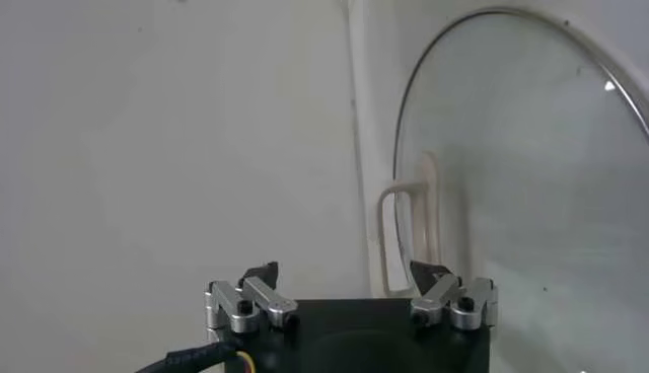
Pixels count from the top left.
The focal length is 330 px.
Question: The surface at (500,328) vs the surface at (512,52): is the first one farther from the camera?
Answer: Yes.

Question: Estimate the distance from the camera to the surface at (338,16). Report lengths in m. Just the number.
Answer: 0.527

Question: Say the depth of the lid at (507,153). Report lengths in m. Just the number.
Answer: 0.190

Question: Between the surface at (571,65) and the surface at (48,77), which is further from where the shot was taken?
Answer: surface at (48,77)

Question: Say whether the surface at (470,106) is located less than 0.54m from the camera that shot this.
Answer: Yes.

